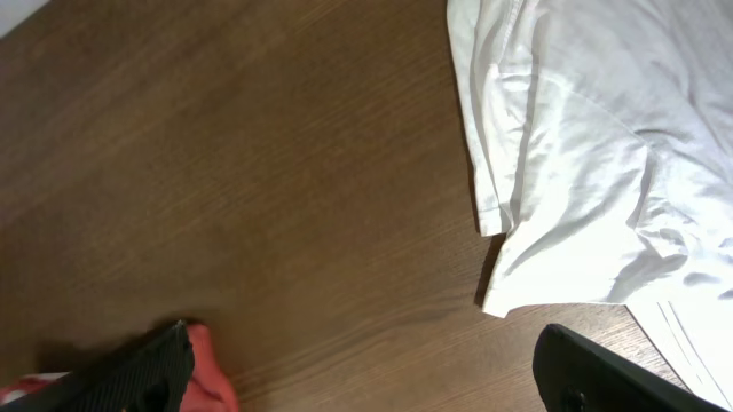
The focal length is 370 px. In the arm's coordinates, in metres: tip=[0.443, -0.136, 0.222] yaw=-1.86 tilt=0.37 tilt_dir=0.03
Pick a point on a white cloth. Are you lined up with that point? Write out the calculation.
White cloth: at (593, 76)
Spot straight below the gripper: (395, 224)
Error right in the image ≈ 0.151 m
Error up in the image ≈ 0.120 m
Image right, in the arm's axes = (cos(yaw), sin(yaw)) = (cos(-1.86), sin(-1.86)) = (-0.285, -0.958)
Image up, in the arm's axes = (-sin(yaw), cos(yaw)) = (0.958, -0.285)
Move = error right * image right + error up * image up = 0.151 * (-0.285, -0.958) + 0.120 * (0.958, -0.285) = (0.072, -0.179) m
New position = tip + move = (0.443, -0.136) + (0.072, -0.179) = (0.515, -0.315) m
Length of the move = sqrt(0.072^2 + (-0.179)^2) = 0.193 m
Lined up (within 0.02 m)? 0.193 >= 0.02, so no
